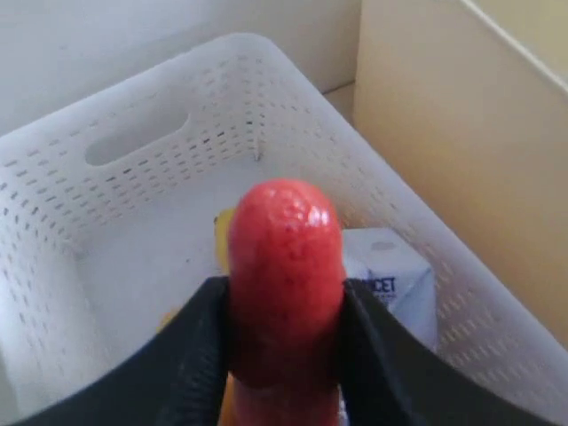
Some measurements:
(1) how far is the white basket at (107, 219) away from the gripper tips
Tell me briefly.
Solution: Around 0.160 meters to the white basket at (107, 219).
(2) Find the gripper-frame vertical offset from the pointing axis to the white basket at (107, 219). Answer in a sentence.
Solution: It's 0.028 meters down in the gripper's frame.
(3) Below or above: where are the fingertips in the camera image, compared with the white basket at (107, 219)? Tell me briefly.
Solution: The fingertips appear below the white basket at (107, 219) in the camera image.
